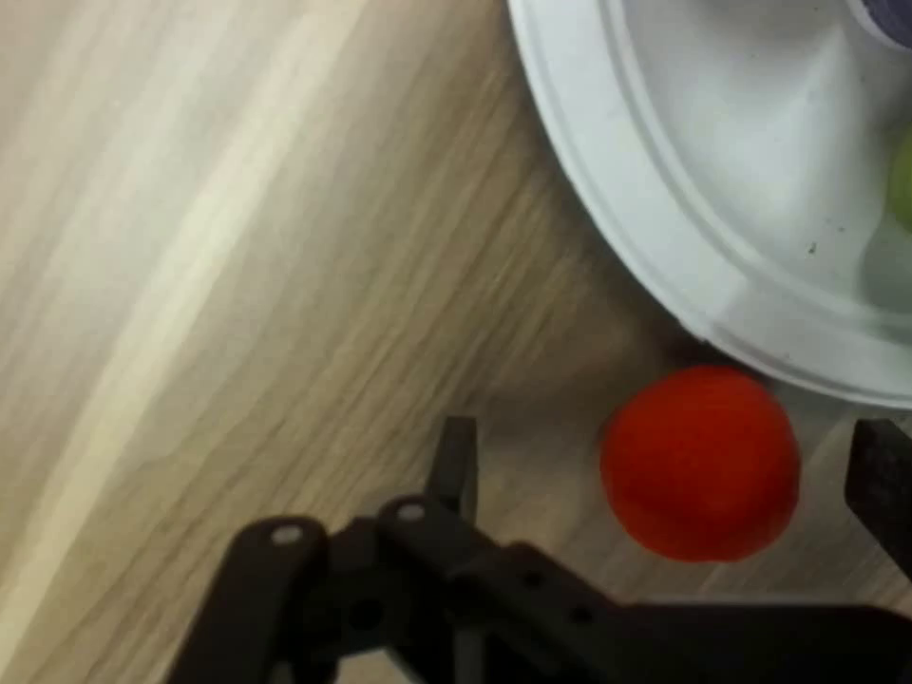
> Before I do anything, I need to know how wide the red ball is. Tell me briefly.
My estimate is 4.1 centimetres.
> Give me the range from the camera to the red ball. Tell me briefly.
About 14.1 centimetres from the camera.
